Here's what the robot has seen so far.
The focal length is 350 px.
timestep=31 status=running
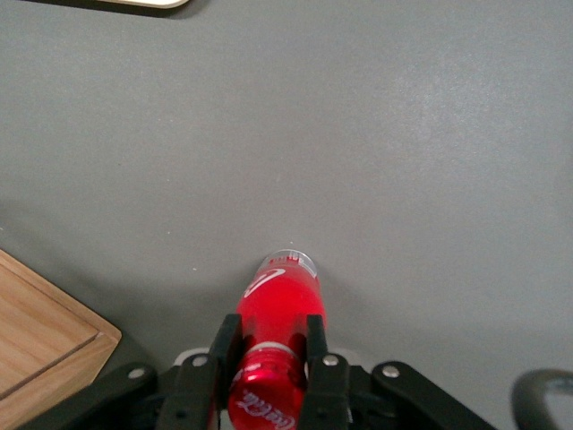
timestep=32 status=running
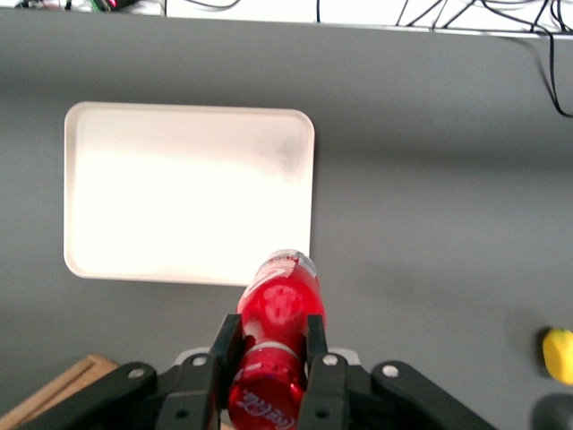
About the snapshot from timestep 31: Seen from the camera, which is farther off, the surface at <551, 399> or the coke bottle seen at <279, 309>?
The surface at <551, 399>.

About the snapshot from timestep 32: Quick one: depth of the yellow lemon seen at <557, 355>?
Approx. 50.7 cm.

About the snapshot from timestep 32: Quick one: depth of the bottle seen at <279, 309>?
Approx. 16.3 cm.

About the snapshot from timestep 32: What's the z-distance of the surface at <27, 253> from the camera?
Approx. 53.9 cm.

